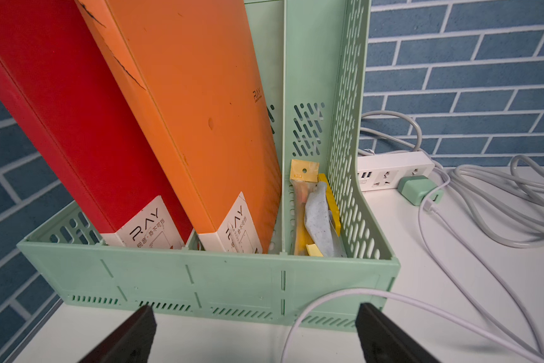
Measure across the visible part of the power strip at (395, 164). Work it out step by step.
Actual size: about 5.4 cm
Edges: (394, 153), (397, 185)
Size in the image = sqrt((397 - 394)^2 + (185 - 153)^2) = 32 px
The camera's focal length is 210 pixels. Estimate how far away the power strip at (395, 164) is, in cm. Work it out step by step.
Depth = focal length * actual size / size in the image = 210 * 5.4 / 32 = 35.4 cm
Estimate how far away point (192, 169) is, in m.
0.152
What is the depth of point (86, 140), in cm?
16.1
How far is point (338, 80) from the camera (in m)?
0.312
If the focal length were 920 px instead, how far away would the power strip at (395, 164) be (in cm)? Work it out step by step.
Depth = focal length * actual size / size in the image = 920 * 5.4 / 32 = 155.2 cm
